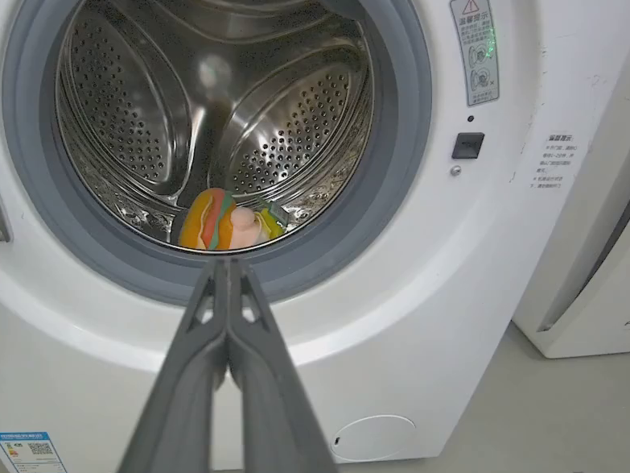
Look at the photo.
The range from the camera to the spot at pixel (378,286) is 424 mm.
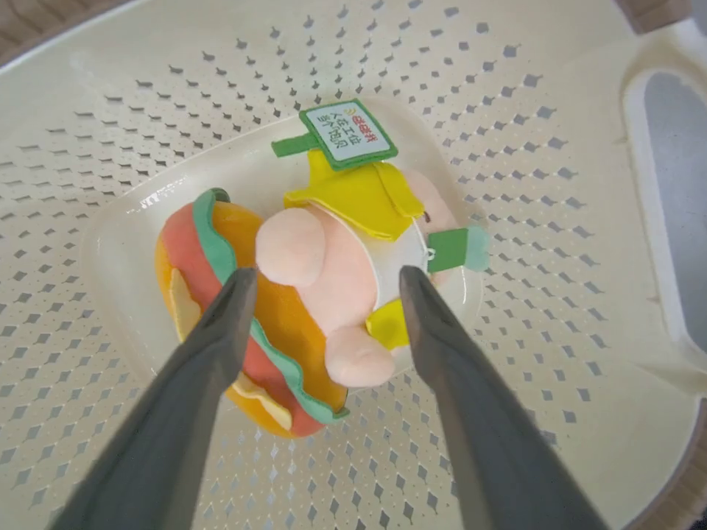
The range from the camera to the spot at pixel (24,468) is 164 mm.
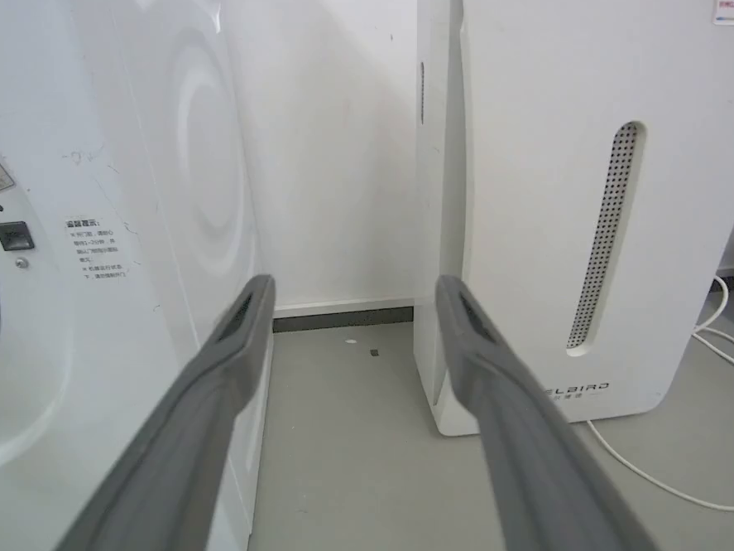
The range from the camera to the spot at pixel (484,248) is 490 mm.
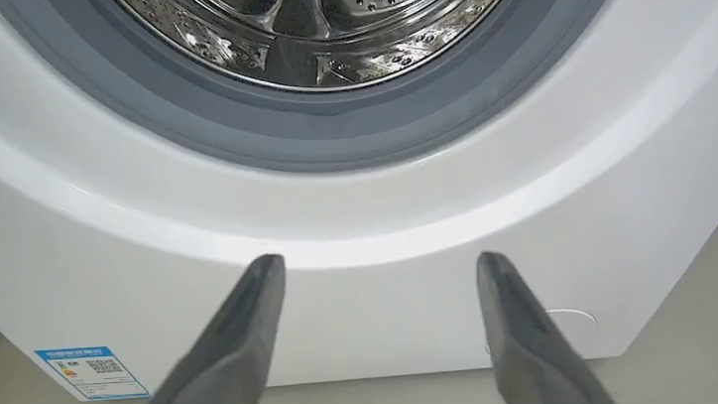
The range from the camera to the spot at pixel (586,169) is 329 mm.
